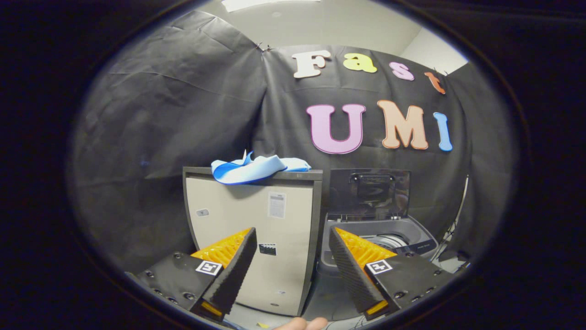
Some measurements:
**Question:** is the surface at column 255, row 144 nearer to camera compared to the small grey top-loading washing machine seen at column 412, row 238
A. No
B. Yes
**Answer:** A.

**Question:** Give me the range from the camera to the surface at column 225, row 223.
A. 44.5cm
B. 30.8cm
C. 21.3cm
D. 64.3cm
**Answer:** B.

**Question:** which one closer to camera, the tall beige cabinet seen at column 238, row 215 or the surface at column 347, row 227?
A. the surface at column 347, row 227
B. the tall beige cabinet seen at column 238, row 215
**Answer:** B.

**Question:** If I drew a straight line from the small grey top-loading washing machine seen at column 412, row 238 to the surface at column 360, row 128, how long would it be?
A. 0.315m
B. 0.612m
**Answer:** B.

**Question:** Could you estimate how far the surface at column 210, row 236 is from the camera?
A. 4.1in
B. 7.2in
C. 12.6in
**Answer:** C.

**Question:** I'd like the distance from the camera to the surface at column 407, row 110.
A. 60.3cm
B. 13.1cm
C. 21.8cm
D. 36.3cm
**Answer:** A.

